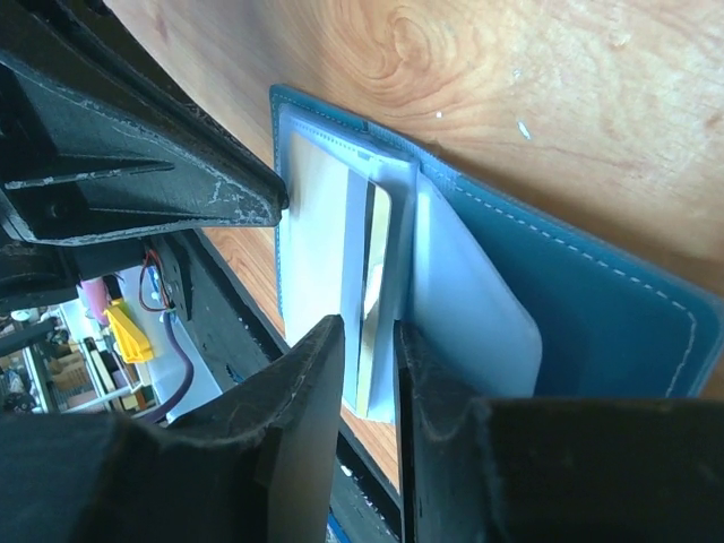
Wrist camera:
- nearer the camera, the surface at (588,378) or the surface at (361,492): surface at (588,378)
- the surface at (281,27) or the surface at (465,172) farther away: surface at (281,27)
- the surface at (578,307) range from camera (inches): 3.9
